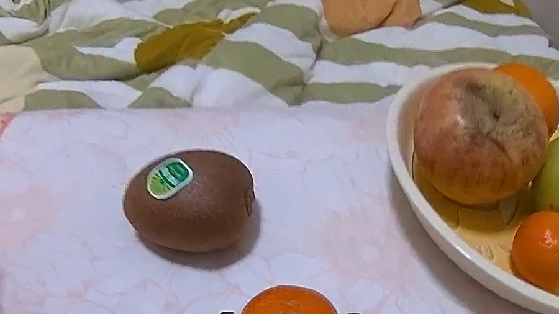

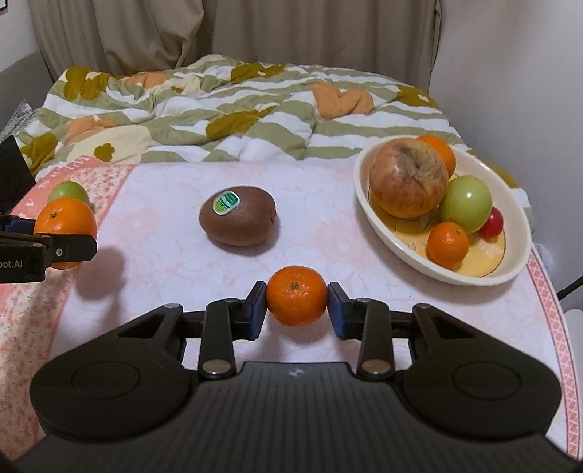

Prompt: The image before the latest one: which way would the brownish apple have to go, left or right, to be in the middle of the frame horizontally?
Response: Left.

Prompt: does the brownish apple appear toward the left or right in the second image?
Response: Right.

